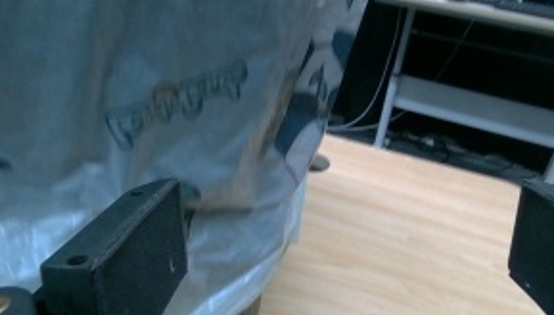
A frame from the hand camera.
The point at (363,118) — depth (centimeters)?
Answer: Seen from the camera, the point at (363,118) lies at a depth of 212.5 centimeters.
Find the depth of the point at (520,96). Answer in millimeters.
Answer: The point at (520,96) is at a depth of 1724 millimeters.
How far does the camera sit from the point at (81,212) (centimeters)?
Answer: From the viewpoint of this photo, the point at (81,212) is 11.9 centimeters away.
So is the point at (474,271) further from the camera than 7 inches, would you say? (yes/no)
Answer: Yes
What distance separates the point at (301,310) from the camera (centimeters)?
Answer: The distance between the lens and the point at (301,310) is 28.7 centimeters.
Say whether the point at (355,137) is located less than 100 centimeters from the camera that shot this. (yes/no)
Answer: No
